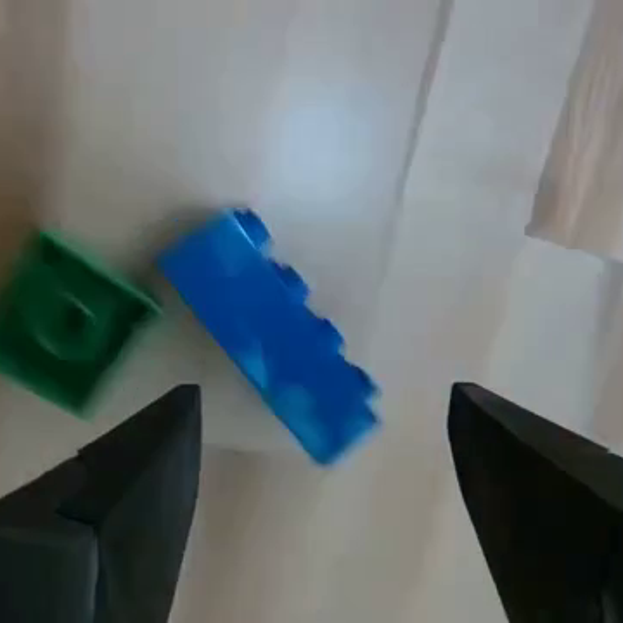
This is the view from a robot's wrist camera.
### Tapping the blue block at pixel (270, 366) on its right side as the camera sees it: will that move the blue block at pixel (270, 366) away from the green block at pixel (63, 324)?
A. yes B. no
B.

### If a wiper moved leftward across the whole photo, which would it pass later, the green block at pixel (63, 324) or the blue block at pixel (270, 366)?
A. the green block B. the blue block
A.

